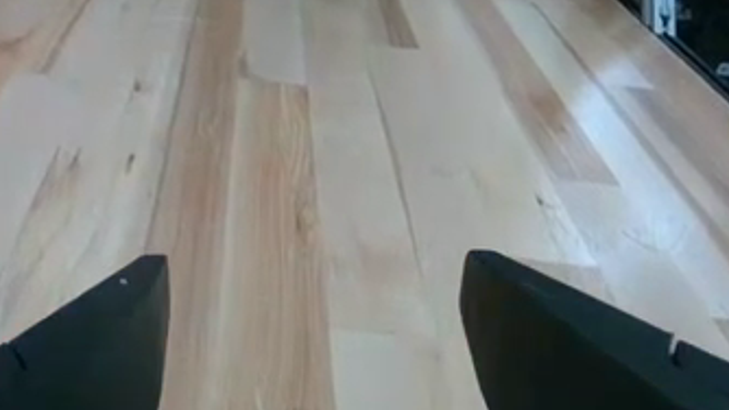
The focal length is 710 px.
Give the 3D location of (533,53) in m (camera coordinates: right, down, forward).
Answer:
(0.130, -0.119, 0.571)

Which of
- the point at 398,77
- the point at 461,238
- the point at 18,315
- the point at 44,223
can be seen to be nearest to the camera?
the point at 18,315

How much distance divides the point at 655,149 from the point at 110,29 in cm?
36.6

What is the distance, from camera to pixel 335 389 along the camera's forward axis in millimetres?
266

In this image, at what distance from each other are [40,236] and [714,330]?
0.990 ft

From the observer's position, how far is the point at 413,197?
375 millimetres

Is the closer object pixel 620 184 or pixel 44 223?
pixel 44 223

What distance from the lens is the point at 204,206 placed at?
0.33 m

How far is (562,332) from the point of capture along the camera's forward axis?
0.08m

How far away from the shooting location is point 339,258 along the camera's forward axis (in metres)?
0.32

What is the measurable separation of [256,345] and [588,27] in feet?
1.62

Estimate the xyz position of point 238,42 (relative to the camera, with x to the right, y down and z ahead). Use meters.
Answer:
(-0.088, -0.113, 0.480)

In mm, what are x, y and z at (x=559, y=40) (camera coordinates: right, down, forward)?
(160, -138, 610)

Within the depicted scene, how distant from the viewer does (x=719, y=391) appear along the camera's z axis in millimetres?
70

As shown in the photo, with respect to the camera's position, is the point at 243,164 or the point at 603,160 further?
the point at 603,160

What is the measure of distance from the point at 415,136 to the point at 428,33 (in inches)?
6.49

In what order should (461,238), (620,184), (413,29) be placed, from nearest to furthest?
1. (461,238)
2. (620,184)
3. (413,29)

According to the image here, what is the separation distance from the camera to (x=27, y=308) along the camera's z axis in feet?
0.84

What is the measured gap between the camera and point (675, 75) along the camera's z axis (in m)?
0.59

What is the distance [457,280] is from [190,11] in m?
0.30

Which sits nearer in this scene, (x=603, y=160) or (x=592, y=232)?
(x=592, y=232)

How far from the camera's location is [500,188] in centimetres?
40.2

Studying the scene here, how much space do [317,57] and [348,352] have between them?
261 millimetres
